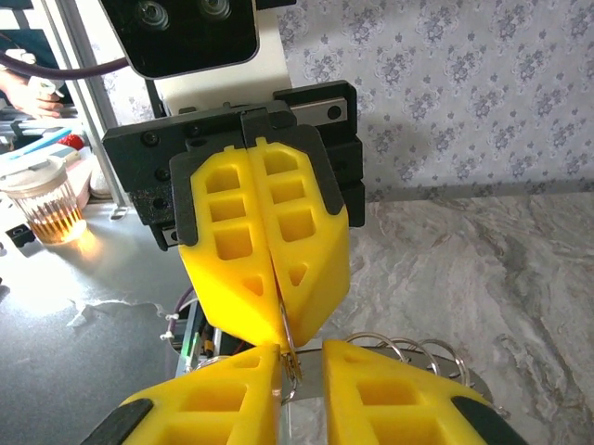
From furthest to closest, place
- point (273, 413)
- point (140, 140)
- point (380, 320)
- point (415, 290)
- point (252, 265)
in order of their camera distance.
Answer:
point (415, 290) → point (380, 320) → point (140, 140) → point (252, 265) → point (273, 413)

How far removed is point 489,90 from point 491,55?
6.0cm

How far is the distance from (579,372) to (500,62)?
47.4 centimetres

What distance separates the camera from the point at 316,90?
151 mm

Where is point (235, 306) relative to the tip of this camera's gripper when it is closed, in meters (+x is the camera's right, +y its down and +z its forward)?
(-0.018, -0.013, 0.005)

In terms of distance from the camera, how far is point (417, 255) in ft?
1.865

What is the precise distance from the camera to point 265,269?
0.323 feet

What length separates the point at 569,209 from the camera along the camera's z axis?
2.149 feet

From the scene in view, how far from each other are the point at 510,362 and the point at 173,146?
45.7cm

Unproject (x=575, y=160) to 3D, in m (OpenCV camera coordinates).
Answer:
(0.561, -0.126, 0.725)

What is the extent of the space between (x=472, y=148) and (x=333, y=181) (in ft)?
2.217

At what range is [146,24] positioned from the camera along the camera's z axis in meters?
0.112

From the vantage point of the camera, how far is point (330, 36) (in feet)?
1.811

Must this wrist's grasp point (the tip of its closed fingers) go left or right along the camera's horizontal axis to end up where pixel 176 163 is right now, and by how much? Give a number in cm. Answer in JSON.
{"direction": "left", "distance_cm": 4.1}

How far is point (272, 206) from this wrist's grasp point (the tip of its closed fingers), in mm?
44

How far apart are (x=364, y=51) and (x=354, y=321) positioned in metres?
0.412

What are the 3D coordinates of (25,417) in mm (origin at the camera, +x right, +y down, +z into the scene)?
(-292, 209, 385)

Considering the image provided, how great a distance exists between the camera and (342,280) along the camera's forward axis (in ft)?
0.366

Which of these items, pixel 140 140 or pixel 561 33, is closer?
pixel 140 140

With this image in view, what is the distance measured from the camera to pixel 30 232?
60.0 cm

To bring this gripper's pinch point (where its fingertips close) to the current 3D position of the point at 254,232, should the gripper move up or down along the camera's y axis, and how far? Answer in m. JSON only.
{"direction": "up", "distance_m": 0.033}

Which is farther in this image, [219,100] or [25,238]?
[25,238]

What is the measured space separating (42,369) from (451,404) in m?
0.514

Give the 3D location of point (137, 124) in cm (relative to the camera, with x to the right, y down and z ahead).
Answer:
(-6.1, -3.7, 13.7)

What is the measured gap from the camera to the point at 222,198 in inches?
4.36

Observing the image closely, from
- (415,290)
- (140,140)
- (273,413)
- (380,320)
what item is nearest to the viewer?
(273,413)

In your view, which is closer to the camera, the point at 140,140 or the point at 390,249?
the point at 140,140
